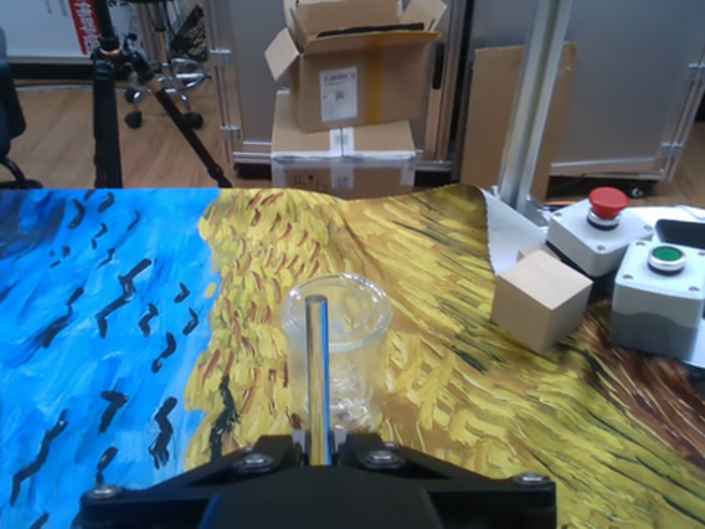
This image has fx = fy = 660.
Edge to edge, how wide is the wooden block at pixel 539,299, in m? approx. 0.088 meters
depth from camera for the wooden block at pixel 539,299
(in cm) approx. 57.6 centimeters
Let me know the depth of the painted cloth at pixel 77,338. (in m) approx. 0.621 meters
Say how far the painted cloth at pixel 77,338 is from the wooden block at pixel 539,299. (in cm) approx. 42.2 centimeters
